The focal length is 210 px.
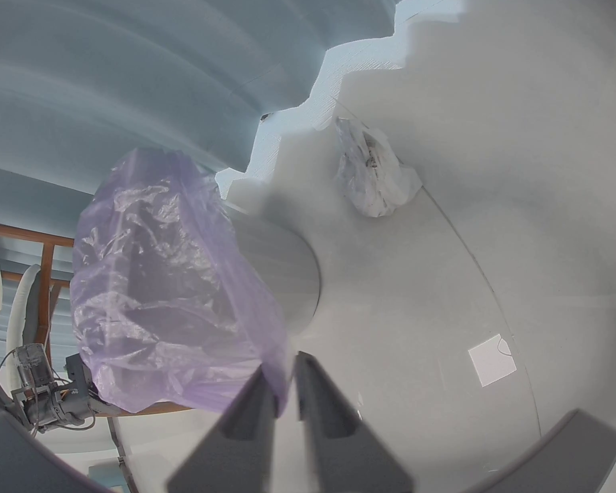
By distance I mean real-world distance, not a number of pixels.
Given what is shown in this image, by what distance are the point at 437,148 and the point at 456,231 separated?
11.2cm

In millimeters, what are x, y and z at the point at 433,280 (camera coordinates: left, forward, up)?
(-138, 207, -36)

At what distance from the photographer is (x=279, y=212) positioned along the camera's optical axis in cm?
36.3

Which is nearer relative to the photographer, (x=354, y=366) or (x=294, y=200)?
(x=354, y=366)

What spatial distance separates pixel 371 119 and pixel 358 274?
24.1 cm

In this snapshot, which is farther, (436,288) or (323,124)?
(323,124)

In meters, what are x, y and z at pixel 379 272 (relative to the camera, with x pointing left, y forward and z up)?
(-0.086, 0.244, -0.031)

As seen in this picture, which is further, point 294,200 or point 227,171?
point 227,171

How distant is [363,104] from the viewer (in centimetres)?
31.1

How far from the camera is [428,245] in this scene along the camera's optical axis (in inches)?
8.58

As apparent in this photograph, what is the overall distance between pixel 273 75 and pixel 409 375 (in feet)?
1.532

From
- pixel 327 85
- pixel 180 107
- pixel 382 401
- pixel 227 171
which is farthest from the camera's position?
pixel 227 171

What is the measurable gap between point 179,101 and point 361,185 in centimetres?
33.1

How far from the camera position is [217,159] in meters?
0.362

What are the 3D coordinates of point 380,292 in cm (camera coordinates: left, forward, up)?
(-8.7, 23.8, -5.4)

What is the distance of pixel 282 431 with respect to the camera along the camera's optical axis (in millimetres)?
261

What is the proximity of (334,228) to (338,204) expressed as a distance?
37 mm

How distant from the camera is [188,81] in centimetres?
27.1

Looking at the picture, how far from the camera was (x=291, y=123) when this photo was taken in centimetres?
40.3

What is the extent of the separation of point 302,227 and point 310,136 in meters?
0.180

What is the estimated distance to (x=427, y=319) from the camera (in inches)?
7.89

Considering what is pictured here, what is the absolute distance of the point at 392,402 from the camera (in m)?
0.195

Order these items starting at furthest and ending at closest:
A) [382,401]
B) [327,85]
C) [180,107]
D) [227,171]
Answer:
[227,171] > [327,85] > [180,107] > [382,401]
